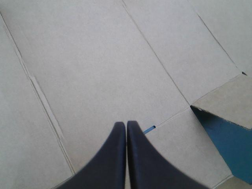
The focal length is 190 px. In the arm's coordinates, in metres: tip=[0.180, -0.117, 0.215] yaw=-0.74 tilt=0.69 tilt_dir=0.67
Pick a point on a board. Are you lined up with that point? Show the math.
Board: pixel (99, 59)
Going straight down, the gripper lands at: (111, 143)
Error right in the picture ≈ -0.019 m
Error up in the picture ≈ 0.121 m
Picture right, in the arm's axes = (cos(yaw), sin(yaw)) = (cos(-0.74), sin(-0.74)) = (0.738, -0.674)
Picture up, in the arm's axes = (-sin(yaw), cos(yaw)) = (0.674, 0.738)
Move = error right * picture right + error up * picture up = -0.019 * (0.738, -0.674) + 0.121 * (0.674, 0.738) = (0.068, 0.102) m
New position = tip + move = (0.180, -0.117) + (0.068, 0.102) = (0.248, -0.015) m
Distance to move = sqrt(0.068^2 + 0.102^2) = 0.123 m
Lined up (within 0.02 m)? 0.123 >= 0.02, so no
